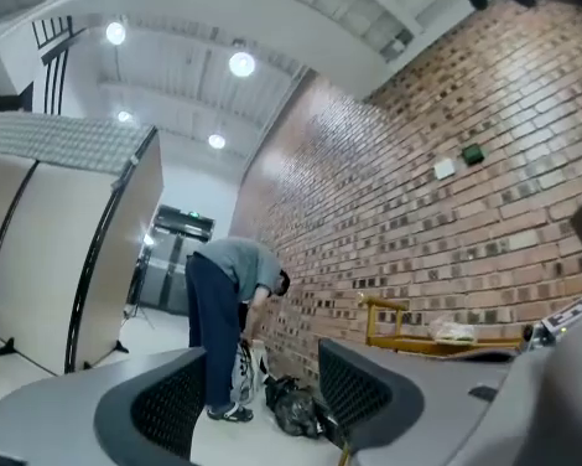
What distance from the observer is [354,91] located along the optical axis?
4.798ft

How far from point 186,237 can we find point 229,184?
7.691 feet

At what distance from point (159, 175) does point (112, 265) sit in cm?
95.6

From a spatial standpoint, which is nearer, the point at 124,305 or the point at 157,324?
the point at 124,305

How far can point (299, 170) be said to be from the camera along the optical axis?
2.305 meters

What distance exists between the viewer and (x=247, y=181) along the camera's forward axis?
17.840 feet

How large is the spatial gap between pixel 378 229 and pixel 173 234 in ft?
18.514

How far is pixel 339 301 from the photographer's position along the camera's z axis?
1.110 meters

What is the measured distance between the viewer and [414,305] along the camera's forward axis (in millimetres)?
732

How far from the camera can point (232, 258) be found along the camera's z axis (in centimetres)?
107.4

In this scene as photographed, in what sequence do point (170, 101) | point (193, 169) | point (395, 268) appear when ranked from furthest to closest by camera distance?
point (193, 169) > point (170, 101) > point (395, 268)

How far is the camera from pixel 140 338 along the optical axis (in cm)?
157.8

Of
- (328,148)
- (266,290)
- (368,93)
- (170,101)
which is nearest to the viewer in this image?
(266,290)

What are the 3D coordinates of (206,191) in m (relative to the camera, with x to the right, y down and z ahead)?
(-2.707, -1.405, 5.639)

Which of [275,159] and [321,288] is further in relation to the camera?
[275,159]

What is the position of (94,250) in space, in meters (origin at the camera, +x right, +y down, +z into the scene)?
(-1.085, 0.070, 0.702)

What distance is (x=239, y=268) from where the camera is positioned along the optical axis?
42.80 inches

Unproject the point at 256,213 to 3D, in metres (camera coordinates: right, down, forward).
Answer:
(-0.615, -0.359, 3.377)

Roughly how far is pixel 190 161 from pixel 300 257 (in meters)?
5.886

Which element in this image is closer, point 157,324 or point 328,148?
point 328,148

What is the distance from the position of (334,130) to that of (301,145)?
0.759m

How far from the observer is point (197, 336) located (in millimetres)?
993

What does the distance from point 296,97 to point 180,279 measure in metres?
5.544
